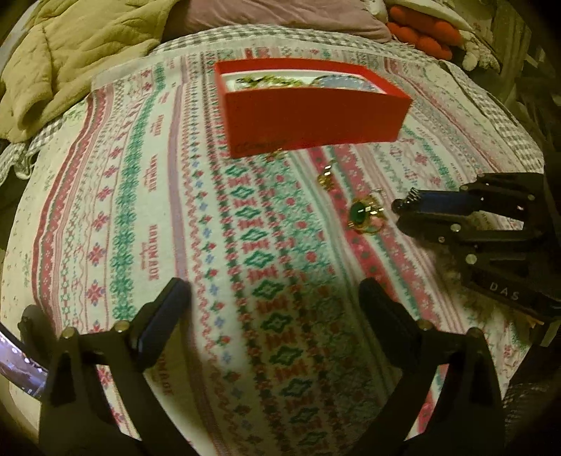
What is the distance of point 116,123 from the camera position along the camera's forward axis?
8.36 inches

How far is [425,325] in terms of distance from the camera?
6.2 cm

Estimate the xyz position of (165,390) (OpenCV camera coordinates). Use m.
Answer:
(-0.056, 0.089, 0.077)

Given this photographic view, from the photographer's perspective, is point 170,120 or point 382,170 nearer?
point 382,170

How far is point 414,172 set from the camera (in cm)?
17.2

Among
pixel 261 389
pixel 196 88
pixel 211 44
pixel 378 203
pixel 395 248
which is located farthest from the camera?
pixel 211 44

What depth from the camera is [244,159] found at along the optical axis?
0.540ft

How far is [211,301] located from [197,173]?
3.70 inches

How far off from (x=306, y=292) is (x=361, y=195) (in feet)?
0.290

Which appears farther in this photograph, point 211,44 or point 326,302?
point 211,44

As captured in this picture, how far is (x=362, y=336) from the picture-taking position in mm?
98

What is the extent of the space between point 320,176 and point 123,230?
150mm

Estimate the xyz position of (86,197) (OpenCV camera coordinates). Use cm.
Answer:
(-17.3, -2.3, 14.7)

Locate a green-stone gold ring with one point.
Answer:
(363, 214)

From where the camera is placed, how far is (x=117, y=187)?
0.147 m

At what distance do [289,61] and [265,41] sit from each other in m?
0.198

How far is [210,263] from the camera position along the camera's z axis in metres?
0.119

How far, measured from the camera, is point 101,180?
0.498ft
